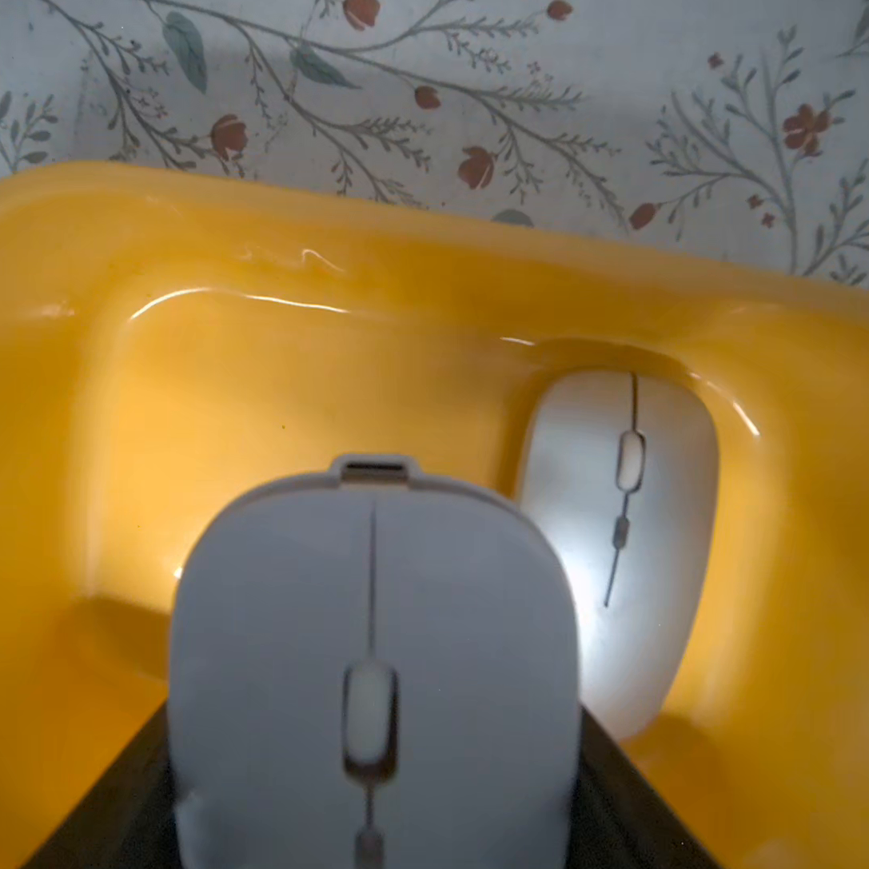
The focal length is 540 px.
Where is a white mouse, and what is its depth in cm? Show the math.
Location: (376, 713)
Edge pixels: (169, 679), (576, 679)
Size in the image = 576 - 169 = 407 px
True size ≈ 5.3 cm
Distance = focal length × true size / size in the image = 540 × 5.3 / 407 = 7.0 cm
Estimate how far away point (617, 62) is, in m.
0.162
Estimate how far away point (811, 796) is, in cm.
14.4
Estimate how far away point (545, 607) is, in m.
0.070
